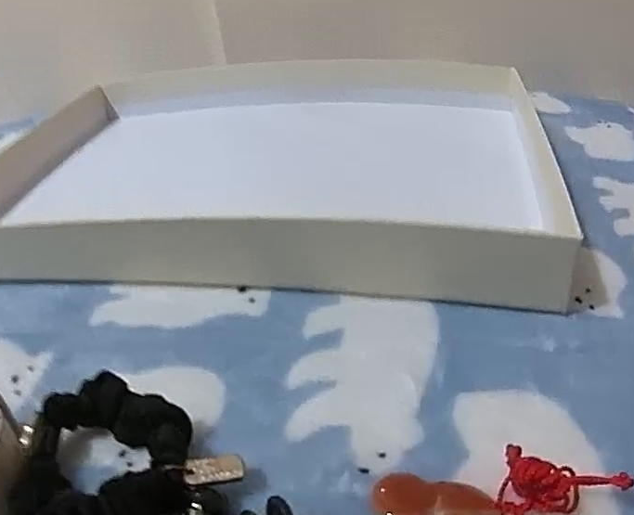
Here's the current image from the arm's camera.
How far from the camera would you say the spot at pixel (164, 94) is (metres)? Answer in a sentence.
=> The spot at pixel (164, 94) sits about 0.425 meters away.
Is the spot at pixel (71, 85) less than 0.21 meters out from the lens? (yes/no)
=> No
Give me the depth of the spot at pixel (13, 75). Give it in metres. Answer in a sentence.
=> It's 0.512 meters away.
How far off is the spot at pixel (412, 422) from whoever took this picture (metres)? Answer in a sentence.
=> I'd estimate 0.165 meters.
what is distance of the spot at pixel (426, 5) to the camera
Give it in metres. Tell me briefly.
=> 0.440 meters or so.
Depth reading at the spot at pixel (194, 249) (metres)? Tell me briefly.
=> About 0.224 meters.
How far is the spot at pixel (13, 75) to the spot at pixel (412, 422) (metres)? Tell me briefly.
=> Approximately 0.541 meters.
